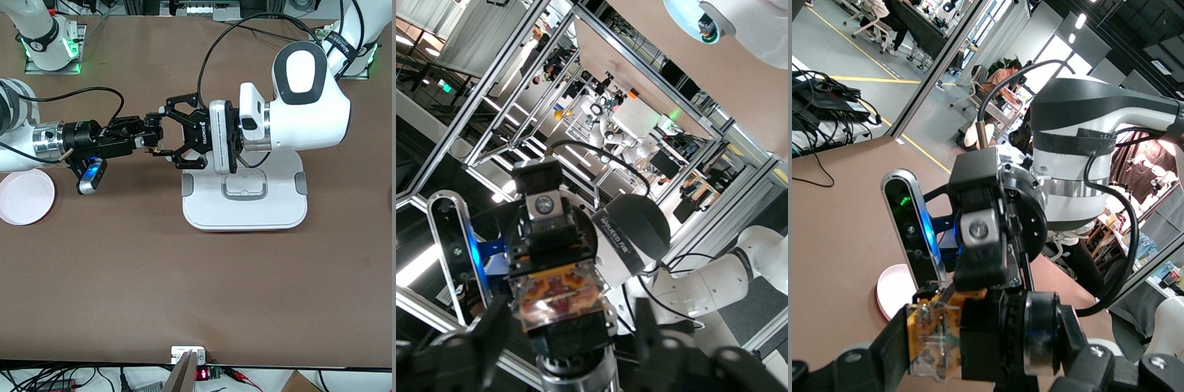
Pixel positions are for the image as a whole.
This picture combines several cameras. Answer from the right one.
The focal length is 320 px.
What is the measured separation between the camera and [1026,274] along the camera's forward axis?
23.9 centimetres

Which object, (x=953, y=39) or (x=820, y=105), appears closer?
(x=820, y=105)

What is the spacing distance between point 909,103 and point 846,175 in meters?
0.465

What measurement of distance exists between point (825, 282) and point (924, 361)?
22.92 inches

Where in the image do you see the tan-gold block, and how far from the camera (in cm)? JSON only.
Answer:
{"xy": [936, 338], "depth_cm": 13.0}

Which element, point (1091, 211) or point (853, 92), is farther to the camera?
point (853, 92)

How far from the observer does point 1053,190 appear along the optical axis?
0.388 m

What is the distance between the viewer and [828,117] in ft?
3.533

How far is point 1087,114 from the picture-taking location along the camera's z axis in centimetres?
34.7

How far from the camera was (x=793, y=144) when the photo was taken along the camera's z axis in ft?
2.922

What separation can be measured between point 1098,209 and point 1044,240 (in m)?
0.188

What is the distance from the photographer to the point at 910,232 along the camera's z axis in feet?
0.538

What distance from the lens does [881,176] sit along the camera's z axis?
1.048 metres

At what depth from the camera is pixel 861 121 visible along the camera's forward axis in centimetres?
121.9

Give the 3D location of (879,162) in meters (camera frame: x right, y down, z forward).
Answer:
(-0.369, -0.113, 1.107)

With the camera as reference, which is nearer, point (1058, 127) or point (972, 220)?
point (972, 220)

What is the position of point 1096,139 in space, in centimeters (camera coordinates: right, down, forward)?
(12.4, -6.5, 35.6)
